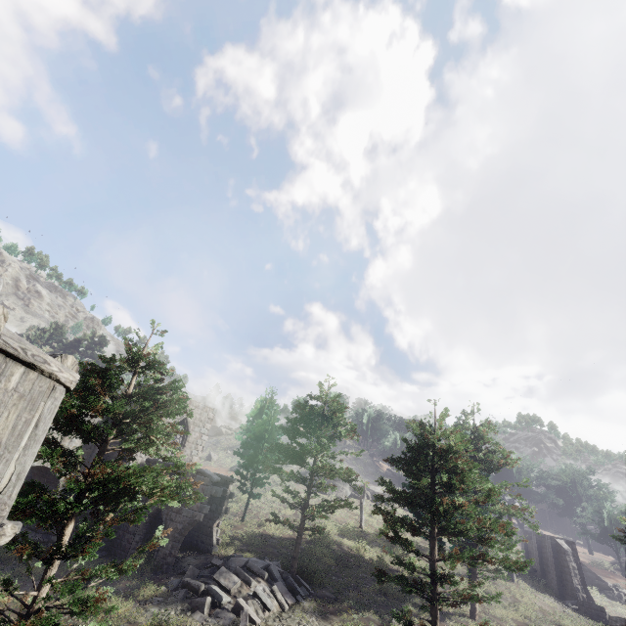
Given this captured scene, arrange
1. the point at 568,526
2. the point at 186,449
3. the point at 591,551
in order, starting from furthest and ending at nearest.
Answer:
the point at 568,526
the point at 591,551
the point at 186,449

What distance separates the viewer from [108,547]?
1838cm

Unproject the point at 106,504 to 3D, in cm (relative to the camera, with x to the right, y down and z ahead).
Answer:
(-578, 535, 875)

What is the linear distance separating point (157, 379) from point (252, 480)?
20.1 metres

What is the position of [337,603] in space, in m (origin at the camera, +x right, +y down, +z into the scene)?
(1.24, 14.43, 15.52)

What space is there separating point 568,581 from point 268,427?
28.3 m

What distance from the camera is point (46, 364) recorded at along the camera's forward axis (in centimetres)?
607

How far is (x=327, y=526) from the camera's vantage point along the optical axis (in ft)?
91.4

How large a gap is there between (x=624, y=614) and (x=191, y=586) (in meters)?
37.6

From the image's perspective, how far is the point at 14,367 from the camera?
571 cm

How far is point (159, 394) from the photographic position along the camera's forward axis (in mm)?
10086

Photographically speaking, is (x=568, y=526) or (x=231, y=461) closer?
(x=231, y=461)

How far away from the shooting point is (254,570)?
15.9m

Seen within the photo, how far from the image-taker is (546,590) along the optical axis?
26.4 metres

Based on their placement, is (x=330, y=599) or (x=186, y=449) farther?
(x=186, y=449)

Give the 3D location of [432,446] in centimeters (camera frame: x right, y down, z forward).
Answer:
(520, 580, 1359)

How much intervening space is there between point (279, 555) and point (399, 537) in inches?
464

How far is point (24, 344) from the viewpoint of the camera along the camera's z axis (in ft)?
19.2

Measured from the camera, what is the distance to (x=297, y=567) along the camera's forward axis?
18.5m

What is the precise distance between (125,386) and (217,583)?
38.4 ft

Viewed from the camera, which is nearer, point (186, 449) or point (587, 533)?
point (186, 449)

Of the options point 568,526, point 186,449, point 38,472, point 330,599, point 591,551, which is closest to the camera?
point 330,599

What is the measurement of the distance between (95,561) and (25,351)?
1771 cm
